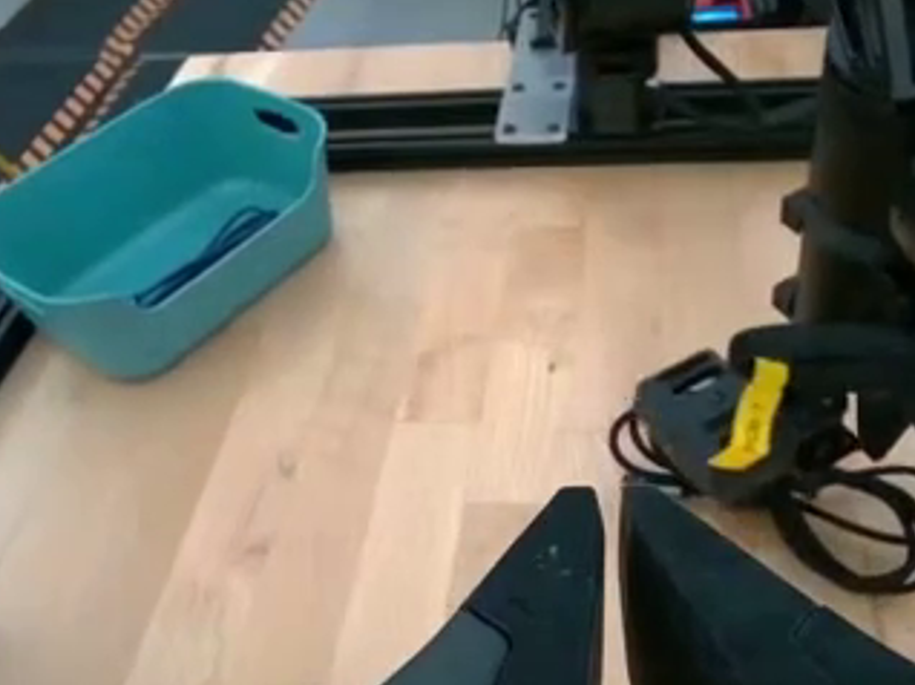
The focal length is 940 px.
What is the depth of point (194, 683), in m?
0.41
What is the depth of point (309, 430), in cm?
50.7
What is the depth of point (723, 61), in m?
0.71
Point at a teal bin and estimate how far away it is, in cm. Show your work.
Pixel: (145, 234)
Opposite edges: (33, 317), (300, 108)
Size in pixels = √((300 − 33)² + (317 − 108)²) = 339 px
Real size ≈ 21.1 cm
Depth = focal length × real size ÷ size in pixels = 940 × 21.1 ÷ 339 = 58.5 cm
